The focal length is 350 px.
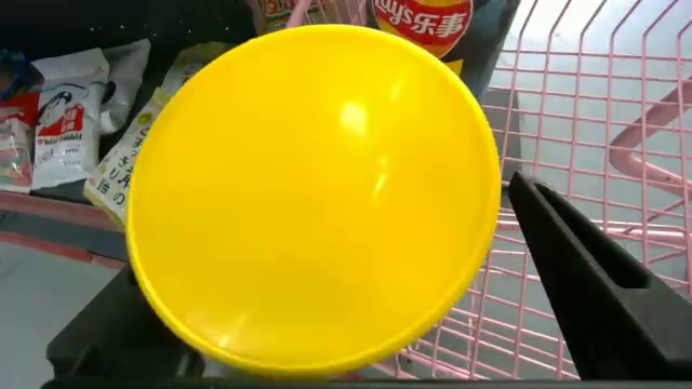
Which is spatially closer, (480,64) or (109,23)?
(480,64)

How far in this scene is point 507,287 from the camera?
0.785 metres

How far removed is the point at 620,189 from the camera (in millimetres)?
817

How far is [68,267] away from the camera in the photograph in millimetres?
1114

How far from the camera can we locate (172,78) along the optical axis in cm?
54.6

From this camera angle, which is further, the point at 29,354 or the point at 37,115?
the point at 29,354

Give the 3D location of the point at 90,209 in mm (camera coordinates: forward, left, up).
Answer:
(509, 365, -20)

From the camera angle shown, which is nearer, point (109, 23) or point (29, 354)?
point (109, 23)

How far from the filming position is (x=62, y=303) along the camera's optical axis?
107.9 cm

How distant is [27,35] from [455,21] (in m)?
0.855

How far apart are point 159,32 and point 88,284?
869mm

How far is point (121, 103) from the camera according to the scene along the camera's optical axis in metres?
0.561

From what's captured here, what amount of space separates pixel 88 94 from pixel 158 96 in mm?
108

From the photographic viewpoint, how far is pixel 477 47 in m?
0.148

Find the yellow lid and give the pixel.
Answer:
[319,200]

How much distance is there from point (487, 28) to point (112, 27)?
66.9 centimetres

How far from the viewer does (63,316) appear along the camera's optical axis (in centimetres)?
106.1

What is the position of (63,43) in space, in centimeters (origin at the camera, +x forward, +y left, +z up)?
(66.9, 53.0, 28.7)
